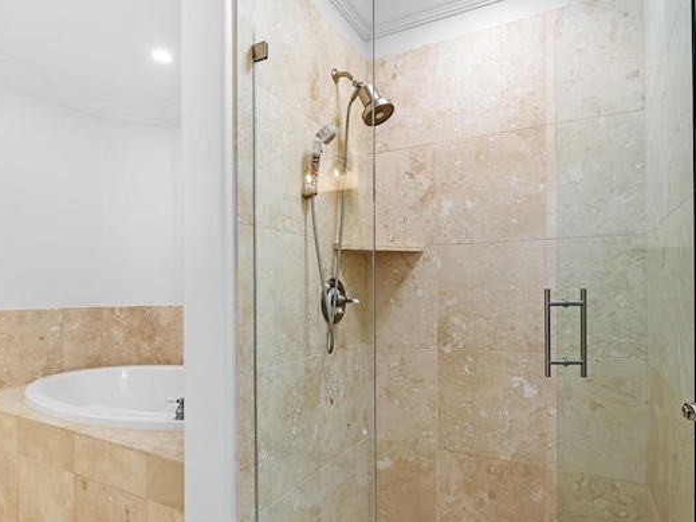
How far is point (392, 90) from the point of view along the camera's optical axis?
203 cm

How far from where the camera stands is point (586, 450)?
120cm

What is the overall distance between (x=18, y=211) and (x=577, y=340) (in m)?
2.89

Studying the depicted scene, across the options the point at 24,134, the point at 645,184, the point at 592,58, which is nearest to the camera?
the point at 645,184

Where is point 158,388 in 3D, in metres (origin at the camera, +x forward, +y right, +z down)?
(2.65, -1.15, 0.78)

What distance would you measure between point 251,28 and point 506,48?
42.9 inches

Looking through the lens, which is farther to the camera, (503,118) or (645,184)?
(503,118)

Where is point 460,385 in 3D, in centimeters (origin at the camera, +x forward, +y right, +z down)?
(181, 49, 54)

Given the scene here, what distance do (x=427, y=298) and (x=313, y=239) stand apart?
795 mm

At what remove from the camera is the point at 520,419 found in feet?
5.52

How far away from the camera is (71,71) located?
8.75 ft

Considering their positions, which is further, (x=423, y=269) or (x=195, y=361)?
(x=423, y=269)

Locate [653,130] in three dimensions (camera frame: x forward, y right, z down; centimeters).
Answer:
(92, 69, -29)

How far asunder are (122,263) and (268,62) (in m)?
2.20

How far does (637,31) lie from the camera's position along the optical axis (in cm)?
98

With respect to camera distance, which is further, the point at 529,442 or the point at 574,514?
the point at 529,442

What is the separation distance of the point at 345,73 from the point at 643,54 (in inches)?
30.7

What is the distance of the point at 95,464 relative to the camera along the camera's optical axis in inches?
58.6

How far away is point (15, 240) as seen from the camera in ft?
8.15

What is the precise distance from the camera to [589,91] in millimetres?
1173

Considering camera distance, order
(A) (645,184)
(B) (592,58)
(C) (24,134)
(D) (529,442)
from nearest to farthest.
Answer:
(A) (645,184) → (B) (592,58) → (D) (529,442) → (C) (24,134)

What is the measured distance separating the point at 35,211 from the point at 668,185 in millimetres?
3032

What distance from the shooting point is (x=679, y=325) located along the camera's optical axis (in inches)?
32.1
